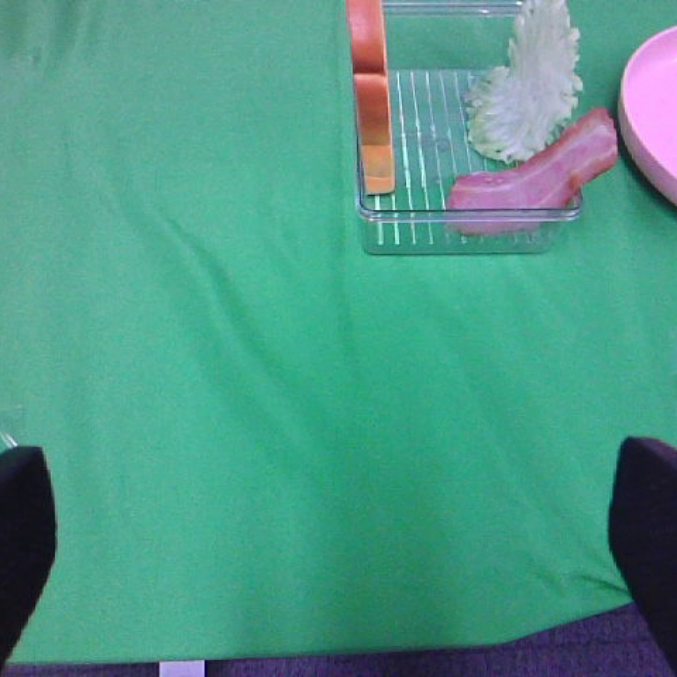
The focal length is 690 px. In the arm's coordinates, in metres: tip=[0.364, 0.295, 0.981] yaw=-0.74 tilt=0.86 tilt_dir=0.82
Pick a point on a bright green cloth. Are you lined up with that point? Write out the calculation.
Bright green cloth: pixel (320, 444)
Where the gripper would land, going straight down: (313, 617)
Error right in the picture ≈ 0.003 m
Error up in the picture ≈ 0.087 m
Picture right, in the arm's axes = (cos(yaw), sin(yaw)) = (cos(-0.74), sin(-0.74)) = (0.738, -0.674)
Picture up, in the arm's axes = (-sin(yaw), cos(yaw)) = (0.674, 0.738)
Move = error right × picture right + error up × picture up = 0.003 × (0.738, -0.674) + 0.087 × (0.674, 0.738) = (0.061, 0.062) m
New position = tip + move = (0.364, 0.295) + (0.061, 0.062) = (0.425, 0.357) m
Distance to move = √(0.061² + 0.062²) = 0.087 m
Lined up (within 0.02 m)? 0.087 ≥ 0.02, so no
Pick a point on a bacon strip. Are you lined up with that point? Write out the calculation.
Bacon strip: pixel (546, 182)
Where the gripper would land, going straight down: (313, 617)
Error right in the picture ≈ 0.143 m
Error up in the picture ≈ 0.251 m
Picture right, in the arm's axes = (cos(yaw), sin(yaw)) = (cos(-0.74), sin(-0.74)) = (0.738, -0.674)
Picture up, in the arm's axes = (-sin(yaw), cos(yaw)) = (0.674, 0.738)
Move = error right × picture right + error up × picture up = 0.143 × (0.738, -0.674) + 0.251 × (0.674, 0.738) = (0.275, 0.089) m
New position = tip + move = (0.364, 0.295) + (0.275, 0.089) = (0.639, 0.384) m
Distance to move = √(0.275² + 0.089²) = 0.289 m
Lined up (within 0.02 m)? 0.289 ≥ 0.02, so no
